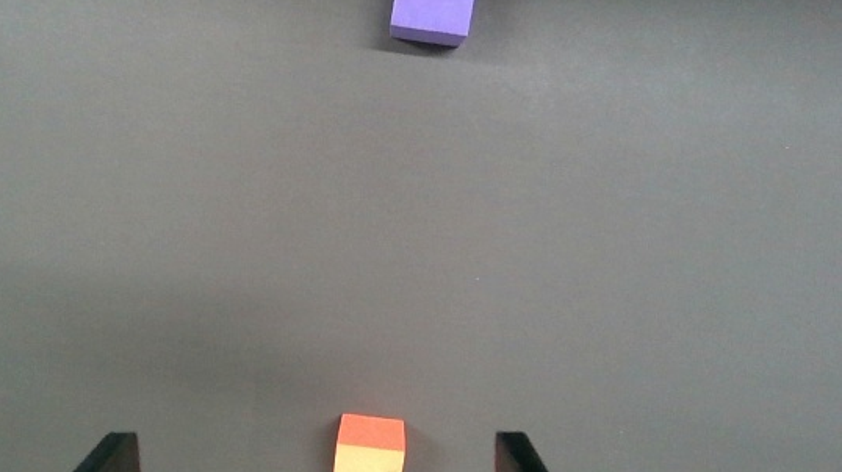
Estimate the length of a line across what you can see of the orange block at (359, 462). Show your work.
Actual size ≈ 6.1 cm
Opposite edges: (334, 460), (402, 468)
Size in pixels = √((402 - 334)² + (468 - 460)²) = 68 px
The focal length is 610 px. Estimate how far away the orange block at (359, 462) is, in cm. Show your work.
Distance = focal length × actual size / size in pixels = 610 × 6.1 / 68 = 54.7 cm
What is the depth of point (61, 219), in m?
0.580
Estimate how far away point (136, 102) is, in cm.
55.7
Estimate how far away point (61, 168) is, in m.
0.572
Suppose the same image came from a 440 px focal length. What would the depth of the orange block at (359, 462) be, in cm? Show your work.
Distance = focal length × actual size / size in pixels = 440 × 6.1 / 68 = 39.5 cm
